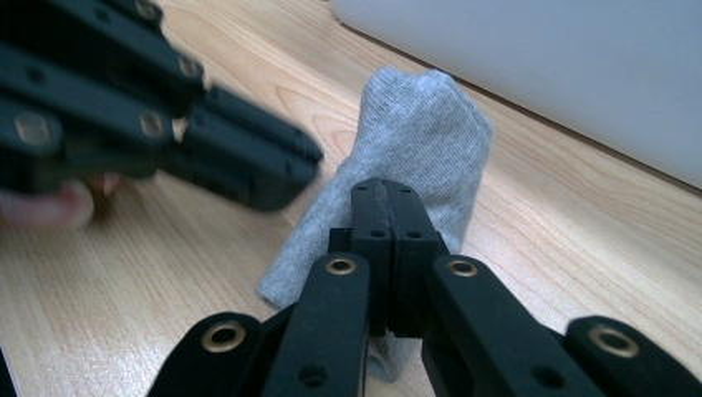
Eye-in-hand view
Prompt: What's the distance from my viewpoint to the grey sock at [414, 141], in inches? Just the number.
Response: 3.5

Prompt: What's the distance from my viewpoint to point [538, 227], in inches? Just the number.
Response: 5.3

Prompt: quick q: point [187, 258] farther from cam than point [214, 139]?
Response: yes

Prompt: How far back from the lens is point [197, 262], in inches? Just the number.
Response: 5.0

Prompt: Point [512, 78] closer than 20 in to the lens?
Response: yes

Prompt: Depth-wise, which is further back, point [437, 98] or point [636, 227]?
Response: point [636, 227]

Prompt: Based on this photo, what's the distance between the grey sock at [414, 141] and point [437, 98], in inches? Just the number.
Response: 0.5

